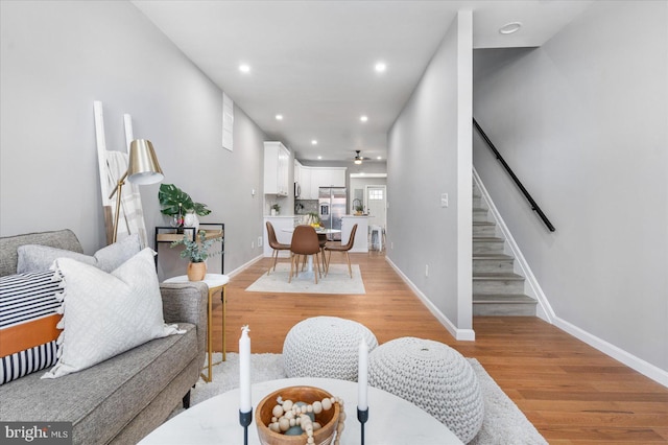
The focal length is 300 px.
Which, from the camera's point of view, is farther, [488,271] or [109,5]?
[488,271]

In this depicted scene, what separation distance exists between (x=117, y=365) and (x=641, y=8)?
3.59 m

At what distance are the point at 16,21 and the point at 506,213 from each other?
444 centimetres

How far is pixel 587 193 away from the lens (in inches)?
97.7

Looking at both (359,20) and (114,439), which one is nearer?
(114,439)

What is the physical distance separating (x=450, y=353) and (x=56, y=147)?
2496mm

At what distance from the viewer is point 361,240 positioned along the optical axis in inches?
301

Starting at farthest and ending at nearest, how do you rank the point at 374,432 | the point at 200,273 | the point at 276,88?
the point at 276,88 > the point at 200,273 > the point at 374,432

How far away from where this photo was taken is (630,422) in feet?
4.91

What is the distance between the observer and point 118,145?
2.31 meters

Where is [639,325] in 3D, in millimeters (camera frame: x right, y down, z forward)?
(2050, 690, 2014)

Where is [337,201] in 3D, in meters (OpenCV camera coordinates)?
(0.11, -0.67, 9.33)

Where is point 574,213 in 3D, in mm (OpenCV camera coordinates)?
(2106, -78, 2625)

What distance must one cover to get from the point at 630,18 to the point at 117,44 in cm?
372

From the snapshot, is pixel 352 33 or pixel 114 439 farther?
pixel 352 33

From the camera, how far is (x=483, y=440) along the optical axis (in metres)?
1.36

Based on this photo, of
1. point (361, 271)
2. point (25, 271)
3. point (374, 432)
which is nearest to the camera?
point (374, 432)

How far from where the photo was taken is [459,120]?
8.26 feet

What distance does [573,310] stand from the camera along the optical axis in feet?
8.58

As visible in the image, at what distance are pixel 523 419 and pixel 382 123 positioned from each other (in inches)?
204

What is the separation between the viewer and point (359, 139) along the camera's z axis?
23.0ft

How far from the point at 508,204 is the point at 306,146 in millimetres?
5327

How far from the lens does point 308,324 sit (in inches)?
73.4
